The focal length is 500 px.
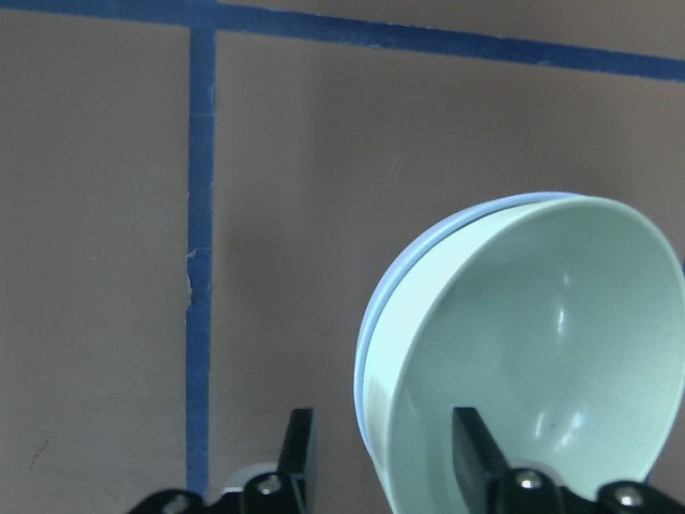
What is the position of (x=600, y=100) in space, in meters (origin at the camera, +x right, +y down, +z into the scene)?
(0.116, -0.072, 0.224)

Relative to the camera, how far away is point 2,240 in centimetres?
19.8

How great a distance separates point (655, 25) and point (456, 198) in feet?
0.388

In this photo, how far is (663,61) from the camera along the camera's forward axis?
225mm

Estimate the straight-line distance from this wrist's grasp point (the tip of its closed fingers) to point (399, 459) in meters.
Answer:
0.042

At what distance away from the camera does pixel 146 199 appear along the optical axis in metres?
0.203

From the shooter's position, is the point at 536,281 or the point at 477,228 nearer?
the point at 477,228

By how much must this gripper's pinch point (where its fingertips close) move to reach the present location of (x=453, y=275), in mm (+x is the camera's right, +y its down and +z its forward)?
(22, -52, -1)

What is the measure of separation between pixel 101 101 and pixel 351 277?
0.124 metres

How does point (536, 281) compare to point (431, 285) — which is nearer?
point (431, 285)

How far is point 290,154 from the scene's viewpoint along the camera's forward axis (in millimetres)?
208

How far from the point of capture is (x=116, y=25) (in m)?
0.188

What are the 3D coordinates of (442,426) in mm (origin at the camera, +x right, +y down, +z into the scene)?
(43, 74, 218)

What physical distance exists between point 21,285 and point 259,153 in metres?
0.111

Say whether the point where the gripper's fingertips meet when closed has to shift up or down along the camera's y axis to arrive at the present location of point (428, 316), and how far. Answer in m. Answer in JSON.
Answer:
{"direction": "up", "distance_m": 0.039}

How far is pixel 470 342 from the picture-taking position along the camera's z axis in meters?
0.221

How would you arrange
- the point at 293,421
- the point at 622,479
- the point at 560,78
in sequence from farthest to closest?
1. the point at 560,78
2. the point at 622,479
3. the point at 293,421

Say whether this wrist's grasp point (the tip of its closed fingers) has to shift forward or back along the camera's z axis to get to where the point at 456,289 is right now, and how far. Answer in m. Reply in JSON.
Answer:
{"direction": "forward", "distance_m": 0.051}

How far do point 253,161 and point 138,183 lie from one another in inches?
1.85

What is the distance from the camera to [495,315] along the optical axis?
0.220 metres

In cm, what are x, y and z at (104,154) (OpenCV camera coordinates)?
(-9.6, -4.1, 19.7)

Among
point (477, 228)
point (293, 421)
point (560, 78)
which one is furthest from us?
point (560, 78)

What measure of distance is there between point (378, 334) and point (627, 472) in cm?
11.8

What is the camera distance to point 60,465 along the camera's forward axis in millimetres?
223

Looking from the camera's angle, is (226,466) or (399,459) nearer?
(399,459)

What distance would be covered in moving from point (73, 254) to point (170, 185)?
49mm

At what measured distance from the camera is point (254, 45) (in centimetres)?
19.7
